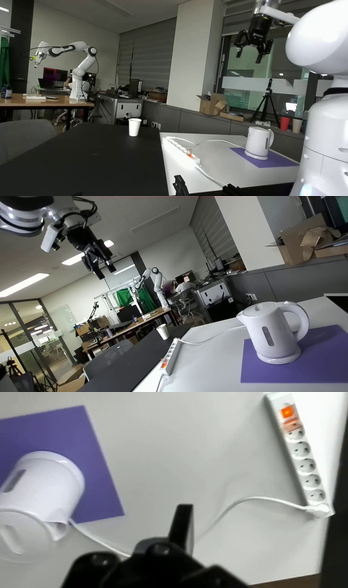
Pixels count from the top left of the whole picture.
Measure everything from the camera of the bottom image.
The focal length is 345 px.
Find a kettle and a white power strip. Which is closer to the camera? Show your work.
Kettle: at (37, 493), depth ~ 58.0 cm
White power strip: at (303, 462), depth ~ 73.5 cm
Compare the depths: 58.0 < 73.5
Closer to the camera: kettle
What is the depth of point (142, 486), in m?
0.751
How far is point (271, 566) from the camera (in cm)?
93.1
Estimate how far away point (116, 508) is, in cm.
77.2
